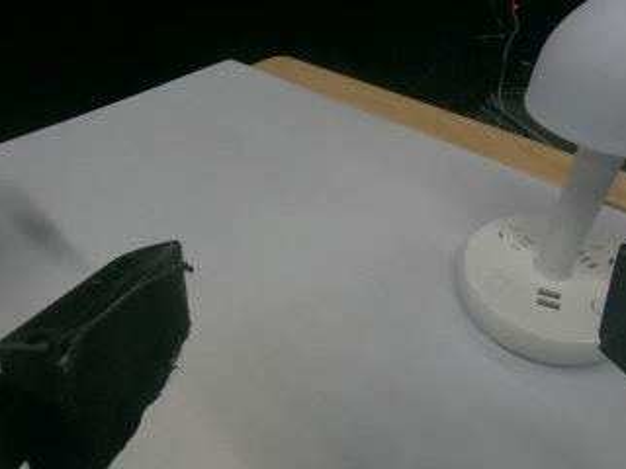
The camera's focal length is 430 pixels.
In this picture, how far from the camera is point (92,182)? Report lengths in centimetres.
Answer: 44
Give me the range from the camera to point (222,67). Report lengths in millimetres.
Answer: 640
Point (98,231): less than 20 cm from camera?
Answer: No.
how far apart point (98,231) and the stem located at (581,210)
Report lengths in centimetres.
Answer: 37
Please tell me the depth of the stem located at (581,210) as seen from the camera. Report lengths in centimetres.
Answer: 23
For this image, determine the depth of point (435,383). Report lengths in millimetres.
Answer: 250
